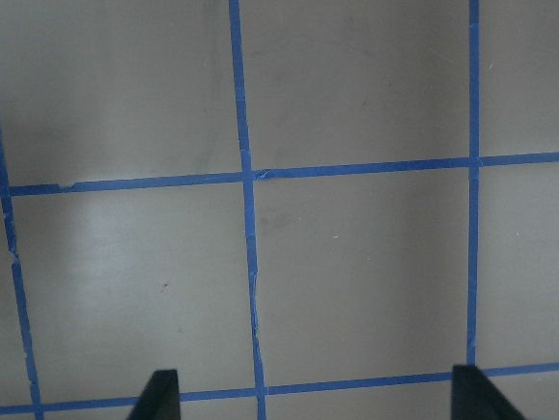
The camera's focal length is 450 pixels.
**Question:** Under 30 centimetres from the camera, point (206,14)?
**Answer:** no

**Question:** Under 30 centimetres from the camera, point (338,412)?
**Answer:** no

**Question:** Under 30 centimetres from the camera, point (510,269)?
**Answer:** no

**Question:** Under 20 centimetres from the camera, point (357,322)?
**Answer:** no

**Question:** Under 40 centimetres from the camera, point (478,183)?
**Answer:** no

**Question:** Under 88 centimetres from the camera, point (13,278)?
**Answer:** yes

